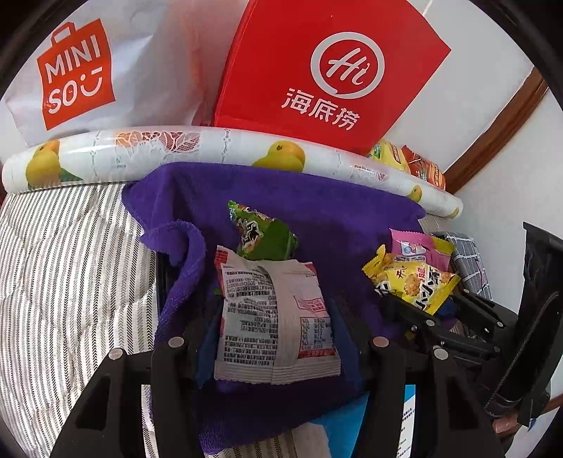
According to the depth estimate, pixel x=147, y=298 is 5 in from the camera.
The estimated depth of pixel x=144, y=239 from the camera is 5 in.
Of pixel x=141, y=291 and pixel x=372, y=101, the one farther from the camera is pixel x=372, y=101.
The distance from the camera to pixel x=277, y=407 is 4 in.
